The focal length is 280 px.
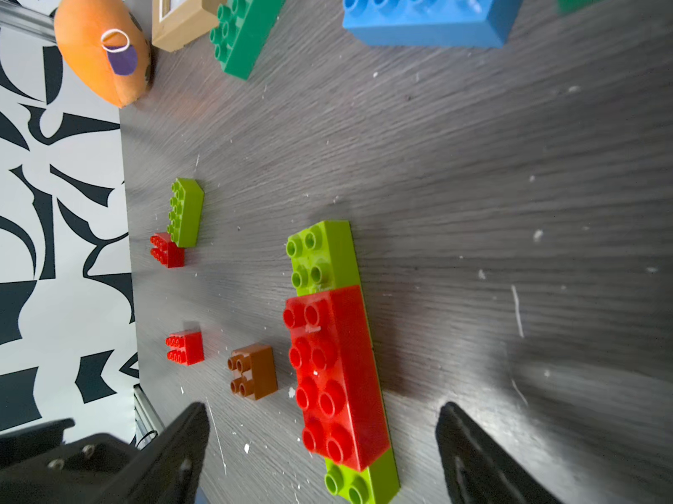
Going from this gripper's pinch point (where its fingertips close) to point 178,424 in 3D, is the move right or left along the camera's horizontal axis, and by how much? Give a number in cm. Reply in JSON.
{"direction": "left", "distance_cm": 4.2}

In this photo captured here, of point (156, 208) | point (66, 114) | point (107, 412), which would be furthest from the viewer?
point (107, 412)

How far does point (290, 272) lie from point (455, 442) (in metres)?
0.138

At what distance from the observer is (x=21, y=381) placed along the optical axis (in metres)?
0.571

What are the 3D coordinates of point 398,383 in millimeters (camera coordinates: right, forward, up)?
(30, 140, -60)

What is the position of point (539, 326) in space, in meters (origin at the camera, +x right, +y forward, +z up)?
(0.069, 0.098, -0.024)

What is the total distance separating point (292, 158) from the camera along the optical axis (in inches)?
7.44

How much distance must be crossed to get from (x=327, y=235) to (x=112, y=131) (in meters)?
0.781

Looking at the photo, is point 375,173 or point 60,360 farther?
point 60,360

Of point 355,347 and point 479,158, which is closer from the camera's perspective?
point 479,158

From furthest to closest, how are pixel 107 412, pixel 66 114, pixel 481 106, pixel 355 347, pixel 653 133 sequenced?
pixel 107 412 → pixel 66 114 → pixel 355 347 → pixel 481 106 → pixel 653 133

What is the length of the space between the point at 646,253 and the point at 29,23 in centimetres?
96.5

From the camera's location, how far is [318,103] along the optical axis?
168 mm

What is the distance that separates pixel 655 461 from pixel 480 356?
0.047 metres

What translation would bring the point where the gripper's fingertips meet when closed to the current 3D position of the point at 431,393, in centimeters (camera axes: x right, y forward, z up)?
(4.5, 3.3, -0.8)

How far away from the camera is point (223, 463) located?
0.306 metres

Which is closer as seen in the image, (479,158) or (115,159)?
(479,158)

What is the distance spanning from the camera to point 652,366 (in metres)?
0.081

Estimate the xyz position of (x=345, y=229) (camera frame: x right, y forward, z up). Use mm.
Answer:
(4, 151, 11)

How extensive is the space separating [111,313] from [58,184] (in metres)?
0.294

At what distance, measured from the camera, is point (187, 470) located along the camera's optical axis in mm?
80

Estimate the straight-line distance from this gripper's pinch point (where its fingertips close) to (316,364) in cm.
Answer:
2.9

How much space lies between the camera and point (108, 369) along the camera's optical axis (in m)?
0.669

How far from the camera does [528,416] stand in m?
0.102

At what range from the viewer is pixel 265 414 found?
0.235 meters

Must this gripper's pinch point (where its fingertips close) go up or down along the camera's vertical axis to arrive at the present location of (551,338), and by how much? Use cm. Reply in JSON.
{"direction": "up", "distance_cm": 2.4}

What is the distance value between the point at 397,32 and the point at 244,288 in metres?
0.204
